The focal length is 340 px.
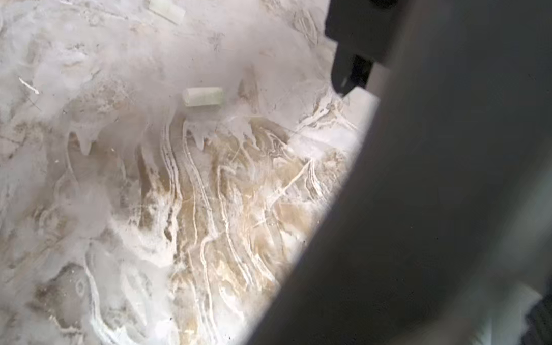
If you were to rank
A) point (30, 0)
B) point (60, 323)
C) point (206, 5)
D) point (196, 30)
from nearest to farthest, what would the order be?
point (60, 323) → point (30, 0) → point (196, 30) → point (206, 5)

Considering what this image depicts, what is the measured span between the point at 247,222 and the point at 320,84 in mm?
223

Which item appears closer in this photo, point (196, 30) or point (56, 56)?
point (56, 56)

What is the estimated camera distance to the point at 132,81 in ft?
0.939

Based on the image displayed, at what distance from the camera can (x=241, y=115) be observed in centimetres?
33.6

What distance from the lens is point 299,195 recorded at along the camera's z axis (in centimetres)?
32.5

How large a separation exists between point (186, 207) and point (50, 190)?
0.314 ft

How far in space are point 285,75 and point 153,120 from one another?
0.181 m

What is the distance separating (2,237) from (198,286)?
0.413 feet

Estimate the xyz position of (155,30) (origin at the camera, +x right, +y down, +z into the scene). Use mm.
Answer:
(-122, -133, 332)

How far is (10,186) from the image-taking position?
19.5cm

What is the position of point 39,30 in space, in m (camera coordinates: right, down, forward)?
(-0.198, -0.112, 0.261)

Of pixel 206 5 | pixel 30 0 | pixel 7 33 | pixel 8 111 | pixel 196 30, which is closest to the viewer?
pixel 8 111

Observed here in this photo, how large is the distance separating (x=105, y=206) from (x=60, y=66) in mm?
121

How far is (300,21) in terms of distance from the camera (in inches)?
19.17

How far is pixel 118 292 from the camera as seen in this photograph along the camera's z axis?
0.202 meters

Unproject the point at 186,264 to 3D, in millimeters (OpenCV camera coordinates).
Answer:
(-65, 61, 235)

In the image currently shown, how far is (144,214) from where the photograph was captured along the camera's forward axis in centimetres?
23.5

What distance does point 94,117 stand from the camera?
250 mm

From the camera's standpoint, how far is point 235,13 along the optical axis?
0.417 m

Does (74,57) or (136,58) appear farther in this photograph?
(136,58)

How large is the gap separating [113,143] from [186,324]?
13.6 centimetres

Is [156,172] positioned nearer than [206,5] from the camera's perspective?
Yes
